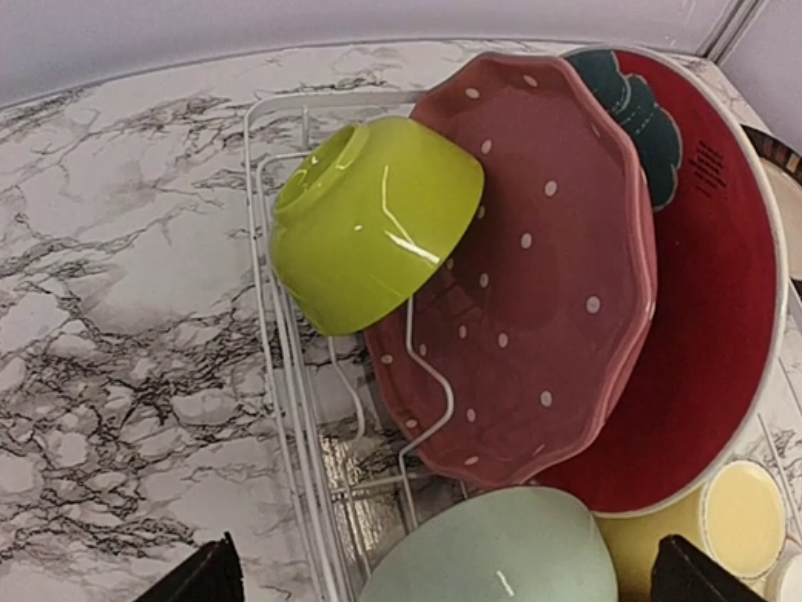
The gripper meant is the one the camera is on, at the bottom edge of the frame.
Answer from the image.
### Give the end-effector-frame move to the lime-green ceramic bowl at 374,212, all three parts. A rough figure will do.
3cm left / 4cm up / 13cm forward

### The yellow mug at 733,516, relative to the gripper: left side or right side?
right

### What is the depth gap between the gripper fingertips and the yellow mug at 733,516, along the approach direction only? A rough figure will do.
approx. 7cm

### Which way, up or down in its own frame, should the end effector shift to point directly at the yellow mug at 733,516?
down

